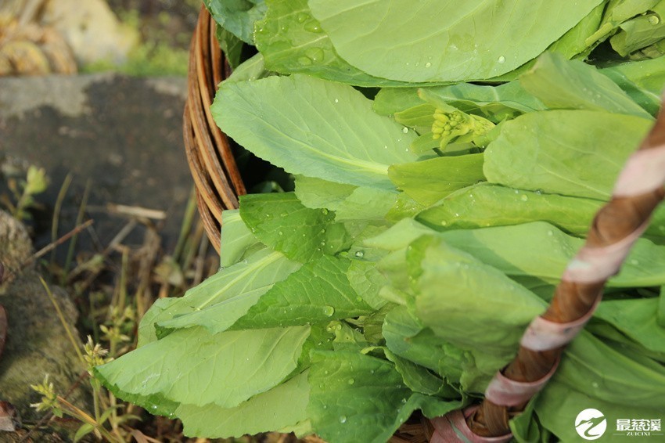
The estimated depth of the point at (538, 358) from the camera is 46.3 centimeters.
Comparing how far the point at (11, 179) and the green leafy vegetable @ (315, 131) are from the camera, the farther is the point at (11, 179).
Relative to the camera, the wicker basket sits at a depth of 64.4 centimeters.
